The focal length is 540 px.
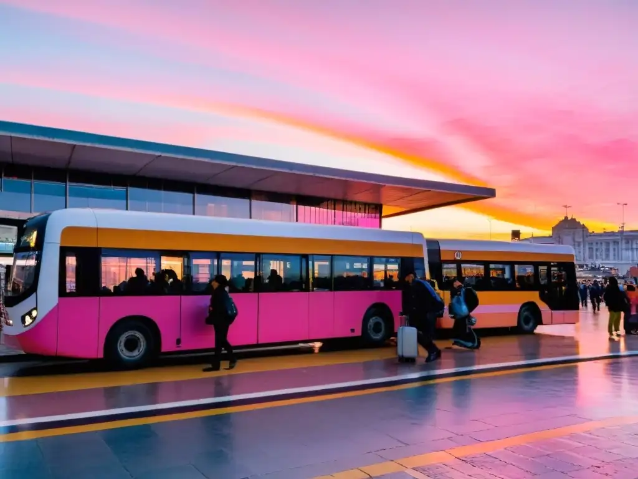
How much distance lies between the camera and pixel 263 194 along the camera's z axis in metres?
26.1

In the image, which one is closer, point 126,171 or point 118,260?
point 118,260

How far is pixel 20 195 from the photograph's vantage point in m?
20.6

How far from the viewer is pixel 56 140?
1644cm

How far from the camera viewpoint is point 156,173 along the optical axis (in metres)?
21.3

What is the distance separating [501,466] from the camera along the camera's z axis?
16.8ft

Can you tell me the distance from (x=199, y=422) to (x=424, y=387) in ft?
12.8

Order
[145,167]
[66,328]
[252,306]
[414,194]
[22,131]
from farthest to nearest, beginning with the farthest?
[414,194]
[145,167]
[22,131]
[252,306]
[66,328]

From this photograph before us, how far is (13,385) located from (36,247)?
2.48m

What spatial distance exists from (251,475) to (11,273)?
827 centimetres

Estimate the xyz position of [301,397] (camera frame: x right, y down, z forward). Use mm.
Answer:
(-260, 2394, 8203)

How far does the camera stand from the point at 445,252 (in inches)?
661

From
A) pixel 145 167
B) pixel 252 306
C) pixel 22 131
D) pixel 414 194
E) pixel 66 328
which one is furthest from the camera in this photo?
pixel 414 194

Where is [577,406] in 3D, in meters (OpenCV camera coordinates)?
(3.66, 2.36, 7.66)

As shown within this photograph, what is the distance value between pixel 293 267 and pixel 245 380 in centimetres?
388

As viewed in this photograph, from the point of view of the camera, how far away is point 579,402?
25.9ft

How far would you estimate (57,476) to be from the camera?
492cm

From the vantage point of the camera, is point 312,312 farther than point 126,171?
No

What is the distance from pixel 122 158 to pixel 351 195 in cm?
1154

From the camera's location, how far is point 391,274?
48.1 feet

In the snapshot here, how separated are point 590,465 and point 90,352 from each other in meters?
8.37

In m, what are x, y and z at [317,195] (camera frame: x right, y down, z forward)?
(-0.08, -2.20, 27.05)

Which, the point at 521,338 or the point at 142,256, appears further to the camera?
the point at 521,338
